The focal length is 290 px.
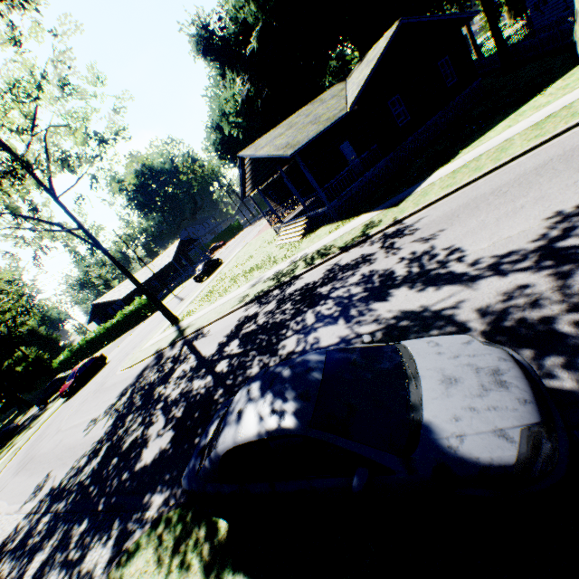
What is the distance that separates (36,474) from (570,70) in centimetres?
3037

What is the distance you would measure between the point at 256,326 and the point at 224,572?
7.76 metres

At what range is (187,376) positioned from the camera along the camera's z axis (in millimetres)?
11562

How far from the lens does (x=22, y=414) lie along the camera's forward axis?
140 feet

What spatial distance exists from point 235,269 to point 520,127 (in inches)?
850

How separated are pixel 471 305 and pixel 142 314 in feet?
156

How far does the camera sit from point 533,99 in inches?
492

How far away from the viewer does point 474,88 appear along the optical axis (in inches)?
786

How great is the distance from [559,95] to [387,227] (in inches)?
324

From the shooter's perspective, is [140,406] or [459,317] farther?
[140,406]

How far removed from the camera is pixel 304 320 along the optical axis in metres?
9.06

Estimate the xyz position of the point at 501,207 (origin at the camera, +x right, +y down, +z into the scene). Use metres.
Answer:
(5.31, -2.05, 7.25)

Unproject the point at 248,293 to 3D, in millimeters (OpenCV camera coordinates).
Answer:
(-2267, 224, 15945)

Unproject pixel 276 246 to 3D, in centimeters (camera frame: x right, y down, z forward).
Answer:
(-103, -337, 2272)

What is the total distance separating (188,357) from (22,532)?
7.41 meters

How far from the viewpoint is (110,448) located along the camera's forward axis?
1054 centimetres

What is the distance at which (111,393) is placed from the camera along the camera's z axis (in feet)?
58.0

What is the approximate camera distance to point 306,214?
19.1m

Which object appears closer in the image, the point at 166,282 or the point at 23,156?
the point at 23,156

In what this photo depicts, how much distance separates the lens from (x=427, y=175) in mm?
13211

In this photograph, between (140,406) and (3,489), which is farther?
(3,489)

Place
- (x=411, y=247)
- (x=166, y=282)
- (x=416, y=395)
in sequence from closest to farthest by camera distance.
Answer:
(x=416, y=395), (x=411, y=247), (x=166, y=282)

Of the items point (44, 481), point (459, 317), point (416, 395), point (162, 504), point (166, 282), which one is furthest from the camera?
point (166, 282)
